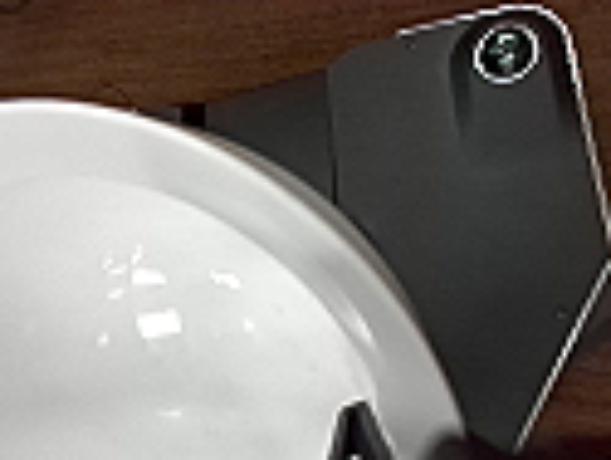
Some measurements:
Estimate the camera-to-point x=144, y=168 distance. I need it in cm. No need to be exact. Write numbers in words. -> fifteen centimetres
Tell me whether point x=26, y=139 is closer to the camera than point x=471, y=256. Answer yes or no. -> yes
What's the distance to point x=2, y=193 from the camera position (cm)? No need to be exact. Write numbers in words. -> sixteen centimetres
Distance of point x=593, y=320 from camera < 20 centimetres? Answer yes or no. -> no
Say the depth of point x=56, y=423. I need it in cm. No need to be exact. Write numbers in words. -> seventeen centimetres
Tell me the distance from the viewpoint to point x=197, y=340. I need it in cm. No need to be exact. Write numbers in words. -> seventeen centimetres
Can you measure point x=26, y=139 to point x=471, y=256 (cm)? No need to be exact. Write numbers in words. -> thirty-three centimetres
